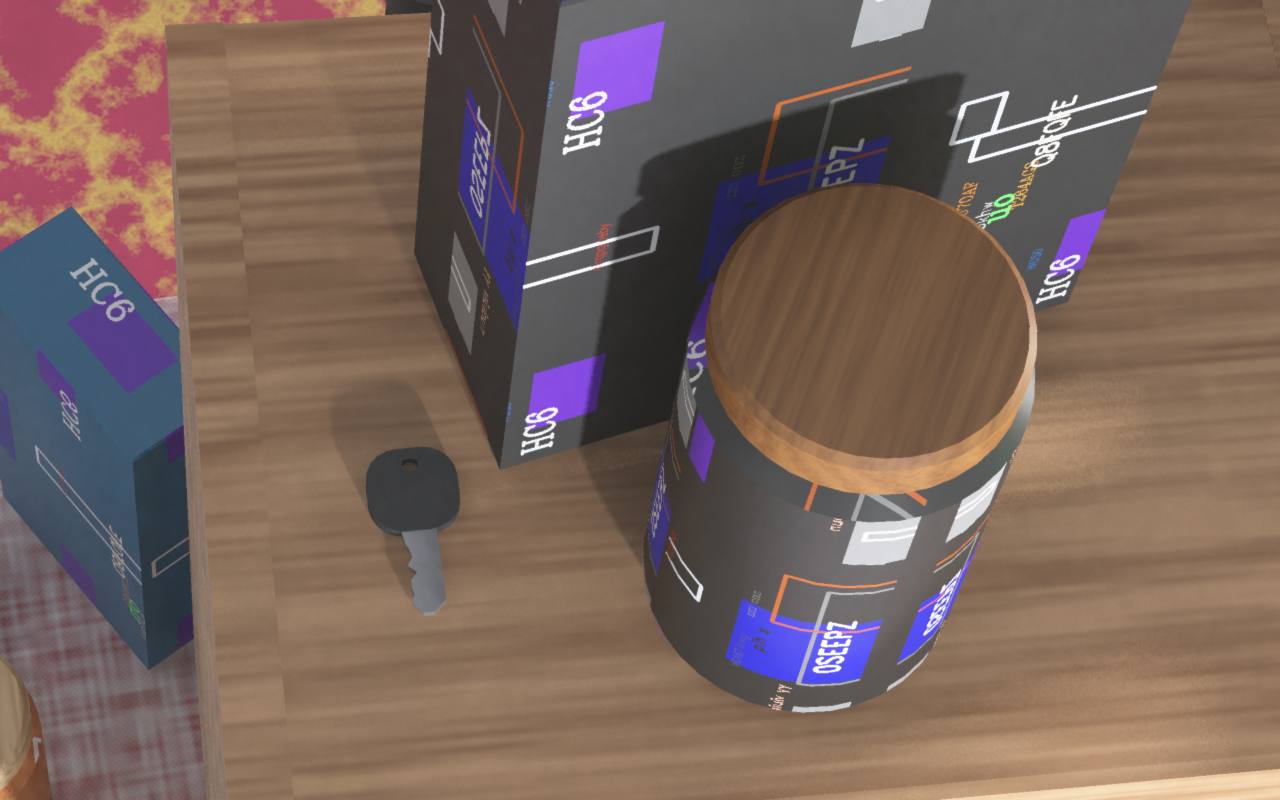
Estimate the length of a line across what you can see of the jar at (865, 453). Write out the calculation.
Real size ≈ 7.4 cm
Edge pixels: (672, 411), (1002, 484)
Size in pixels = √((1002 − 672)² + (484 − 411)²) = 338 px
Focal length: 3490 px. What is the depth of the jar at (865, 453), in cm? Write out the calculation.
Depth = focal length × real size / size in pixels = 3490 × 7.4 / 338 = 76.4 cm
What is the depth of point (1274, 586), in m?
0.86
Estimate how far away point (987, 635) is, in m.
0.85
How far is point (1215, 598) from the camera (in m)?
0.86
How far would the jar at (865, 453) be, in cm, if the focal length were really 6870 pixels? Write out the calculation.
Depth = focal length × real size / size in pixels = 6870 × 7.4 / 338 = 150.4 cm
